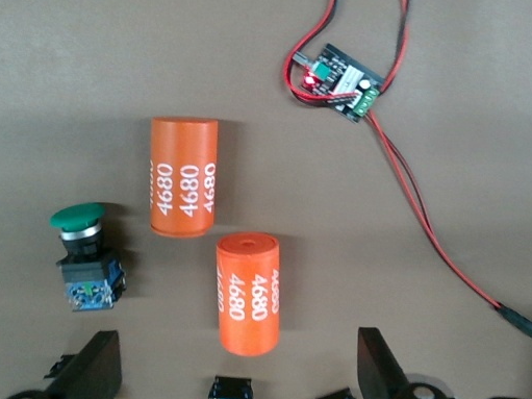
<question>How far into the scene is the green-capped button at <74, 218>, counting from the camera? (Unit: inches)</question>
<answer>11.5</answer>
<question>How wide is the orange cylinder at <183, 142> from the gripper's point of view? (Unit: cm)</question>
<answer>4.4</answer>
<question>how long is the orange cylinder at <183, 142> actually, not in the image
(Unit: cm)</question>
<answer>8.0</answer>
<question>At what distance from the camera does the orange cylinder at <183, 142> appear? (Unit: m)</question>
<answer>0.264</answer>
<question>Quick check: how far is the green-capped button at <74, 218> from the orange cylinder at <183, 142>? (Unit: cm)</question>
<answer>10.4</answer>
